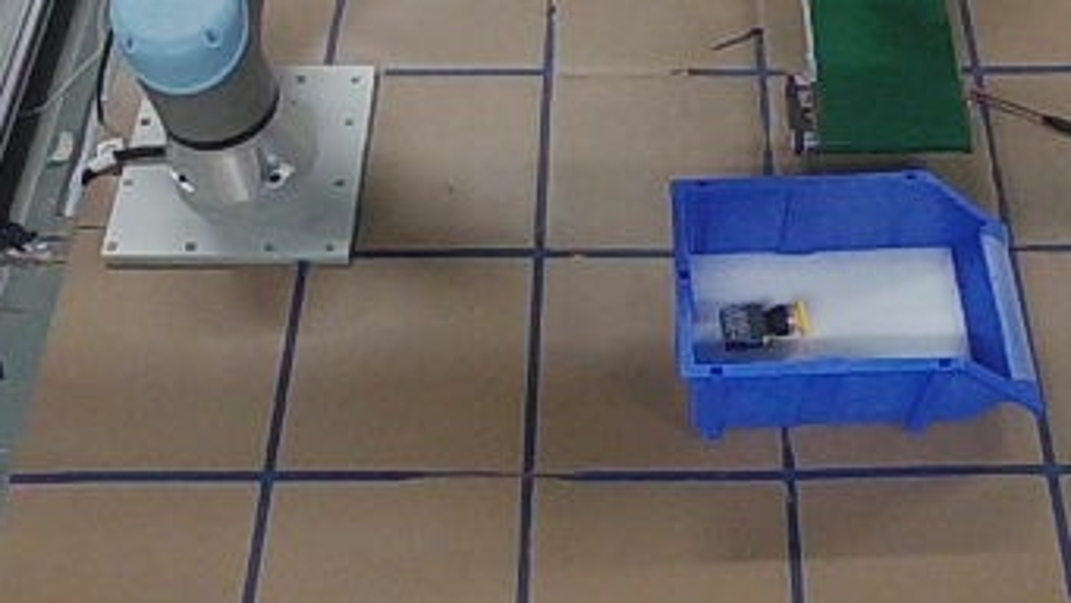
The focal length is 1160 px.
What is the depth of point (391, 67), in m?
1.302
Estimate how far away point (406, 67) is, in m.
1.303
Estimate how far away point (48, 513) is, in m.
1.046
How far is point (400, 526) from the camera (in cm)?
104.1
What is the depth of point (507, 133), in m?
1.257
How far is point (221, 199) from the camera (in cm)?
118.2
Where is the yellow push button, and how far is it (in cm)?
(742, 325), 107.3 cm
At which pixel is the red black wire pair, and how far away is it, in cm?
(1044, 117), 126.0 cm
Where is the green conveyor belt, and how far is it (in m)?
(884, 42), 1.233 m
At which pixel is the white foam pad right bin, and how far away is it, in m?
(865, 306), 1.112 m
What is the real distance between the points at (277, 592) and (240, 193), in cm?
41.2
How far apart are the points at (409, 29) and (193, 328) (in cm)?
42.8
